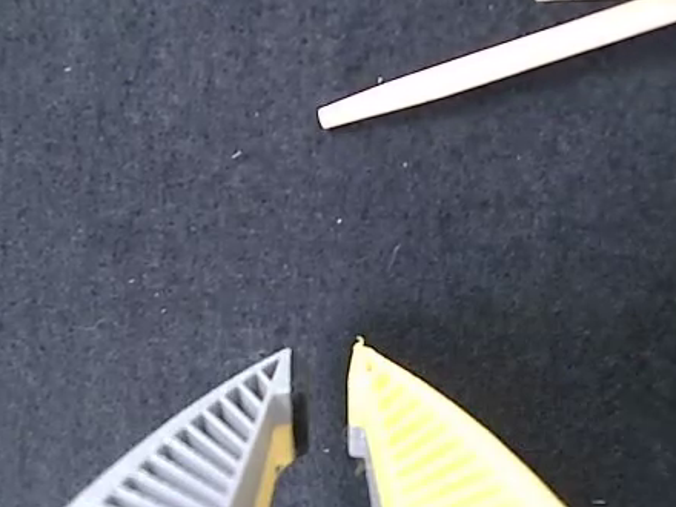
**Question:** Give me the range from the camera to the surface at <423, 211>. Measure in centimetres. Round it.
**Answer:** 13 centimetres.

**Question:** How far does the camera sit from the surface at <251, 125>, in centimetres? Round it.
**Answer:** 14 centimetres.

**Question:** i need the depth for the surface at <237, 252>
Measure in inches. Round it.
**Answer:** 5 inches.

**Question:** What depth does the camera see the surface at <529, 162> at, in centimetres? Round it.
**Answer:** 13 centimetres.

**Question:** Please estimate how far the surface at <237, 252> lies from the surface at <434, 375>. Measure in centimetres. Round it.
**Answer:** 5 centimetres.

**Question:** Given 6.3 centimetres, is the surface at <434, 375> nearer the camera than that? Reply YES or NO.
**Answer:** NO.

